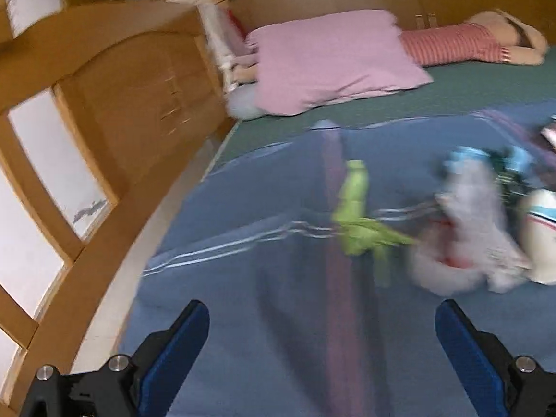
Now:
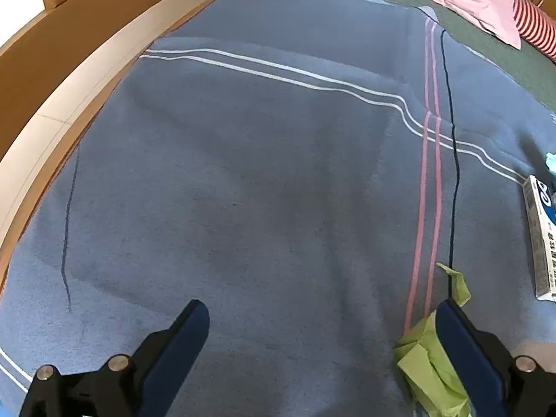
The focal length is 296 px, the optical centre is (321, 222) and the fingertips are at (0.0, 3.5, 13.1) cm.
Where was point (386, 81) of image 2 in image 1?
[290, 214]
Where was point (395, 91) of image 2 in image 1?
[297, 217]
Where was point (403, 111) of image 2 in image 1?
[304, 229]
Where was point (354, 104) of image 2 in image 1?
[272, 245]
